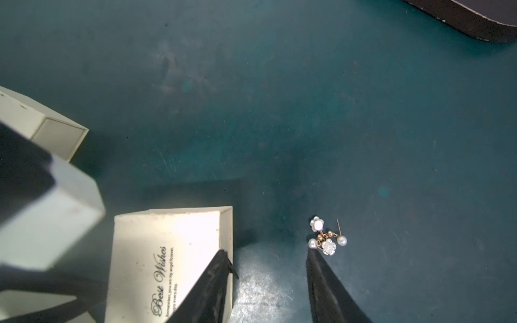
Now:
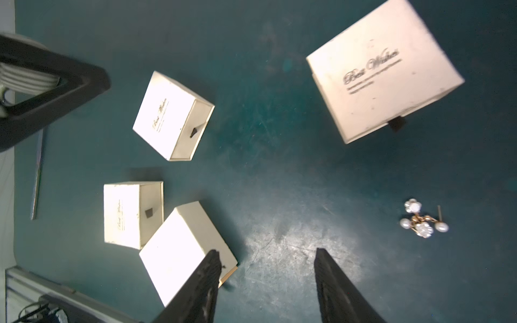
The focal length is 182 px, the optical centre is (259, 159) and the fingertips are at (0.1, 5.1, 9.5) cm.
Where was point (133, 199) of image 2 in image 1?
out of view
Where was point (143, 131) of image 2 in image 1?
out of view
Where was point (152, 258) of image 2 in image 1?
out of view
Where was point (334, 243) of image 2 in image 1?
[247, 285]
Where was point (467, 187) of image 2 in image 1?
[354, 199]
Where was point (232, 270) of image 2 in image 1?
out of view
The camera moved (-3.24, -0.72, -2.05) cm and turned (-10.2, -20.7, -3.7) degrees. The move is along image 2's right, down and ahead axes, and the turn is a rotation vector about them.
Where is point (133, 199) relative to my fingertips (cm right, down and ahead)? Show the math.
Same point in image 1: out of view, so can't triangulate
Estimated depth: about 23.7 cm
Right of the camera: about -16.5 cm
Down from the camera: about 4.9 cm
Offset = (right, down, depth) - fingertips = (-16.5, 4.9, 23.7) - (0.1, 5.1, 9.5) = (-16.6, -0.2, 14.2) cm
Between the fingers? no
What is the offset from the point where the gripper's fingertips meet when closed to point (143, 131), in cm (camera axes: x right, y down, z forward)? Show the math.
Same point in image 1: out of view, so can't triangulate
Estimated depth: about 23.7 cm
Right of the camera: about -15.2 cm
Down from the camera: about -3.4 cm
Offset = (right, down, depth) - fingertips = (-15.2, -3.4, 23.7) - (0.1, 5.1, 9.5) = (-15.3, -8.5, 14.2) cm
Between the fingers? no
